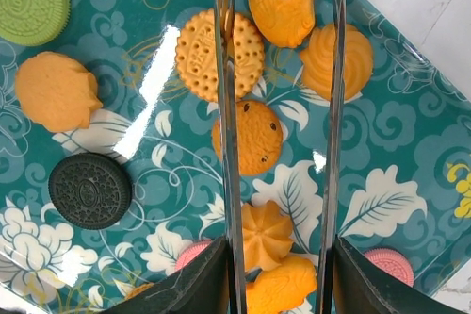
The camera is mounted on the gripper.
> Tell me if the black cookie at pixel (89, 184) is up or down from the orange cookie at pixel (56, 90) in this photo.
down
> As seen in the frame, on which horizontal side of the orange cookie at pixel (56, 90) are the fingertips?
right
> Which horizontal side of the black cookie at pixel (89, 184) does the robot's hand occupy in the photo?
right
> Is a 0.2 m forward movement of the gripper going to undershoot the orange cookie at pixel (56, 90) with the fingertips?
no
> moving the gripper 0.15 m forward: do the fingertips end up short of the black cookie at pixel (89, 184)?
no
